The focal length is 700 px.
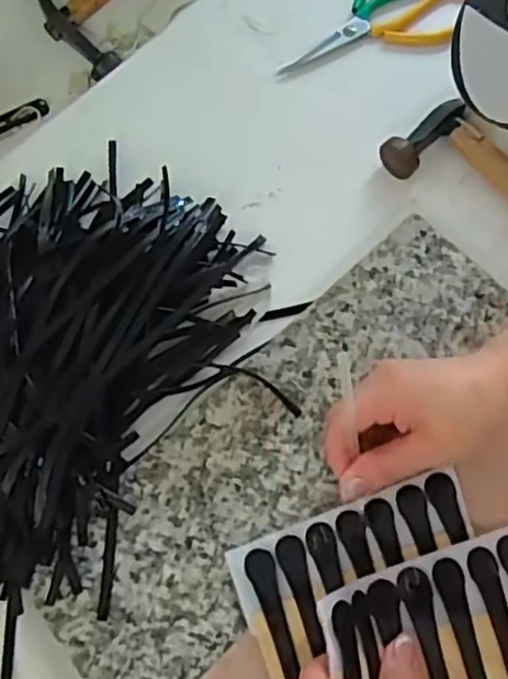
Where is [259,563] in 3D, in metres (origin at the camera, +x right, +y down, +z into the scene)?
(0.004, 0.139, 0.465)

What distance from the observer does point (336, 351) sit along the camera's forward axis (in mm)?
508

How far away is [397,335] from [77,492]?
244 mm

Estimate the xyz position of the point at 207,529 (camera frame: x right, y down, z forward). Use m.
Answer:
(-0.030, 0.122, 0.479)

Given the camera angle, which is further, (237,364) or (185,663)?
(237,364)

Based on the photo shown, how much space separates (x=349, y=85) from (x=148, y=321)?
0.280m

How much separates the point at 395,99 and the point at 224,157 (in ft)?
0.532

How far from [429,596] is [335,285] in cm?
21.4

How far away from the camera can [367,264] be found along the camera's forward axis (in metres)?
0.527

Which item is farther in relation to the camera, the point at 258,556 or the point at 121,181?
the point at 121,181

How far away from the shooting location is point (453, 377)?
0.424 meters

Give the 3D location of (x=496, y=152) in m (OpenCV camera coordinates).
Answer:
(0.197, -0.152, 0.550)

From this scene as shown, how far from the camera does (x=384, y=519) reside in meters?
0.467

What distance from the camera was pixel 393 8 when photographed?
618mm

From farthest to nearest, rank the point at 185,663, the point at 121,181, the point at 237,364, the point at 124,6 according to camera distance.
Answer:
the point at 124,6
the point at 121,181
the point at 237,364
the point at 185,663

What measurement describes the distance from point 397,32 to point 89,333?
38.7 centimetres

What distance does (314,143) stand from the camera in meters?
0.598

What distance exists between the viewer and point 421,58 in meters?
0.604

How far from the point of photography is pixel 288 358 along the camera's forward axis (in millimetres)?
508

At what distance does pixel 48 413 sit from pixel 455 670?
11.55 inches

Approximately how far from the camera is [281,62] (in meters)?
0.618

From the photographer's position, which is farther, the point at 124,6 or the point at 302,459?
the point at 124,6

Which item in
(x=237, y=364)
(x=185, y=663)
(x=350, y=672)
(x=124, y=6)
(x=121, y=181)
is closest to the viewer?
(x=350, y=672)
